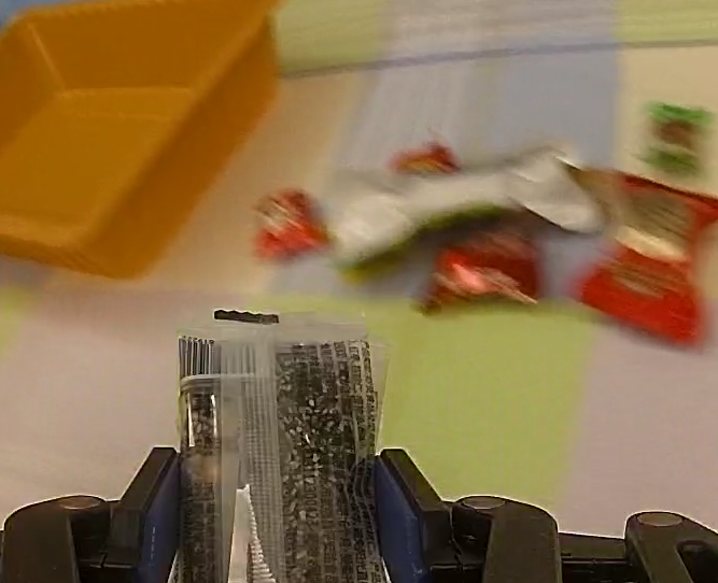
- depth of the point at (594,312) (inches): 11.8
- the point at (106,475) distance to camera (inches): 12.7
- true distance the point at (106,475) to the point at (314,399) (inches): 8.3
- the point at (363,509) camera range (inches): 5.3
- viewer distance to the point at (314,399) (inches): 5.6
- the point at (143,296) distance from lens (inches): 15.4
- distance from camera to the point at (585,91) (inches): 15.2
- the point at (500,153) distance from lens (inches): 14.8
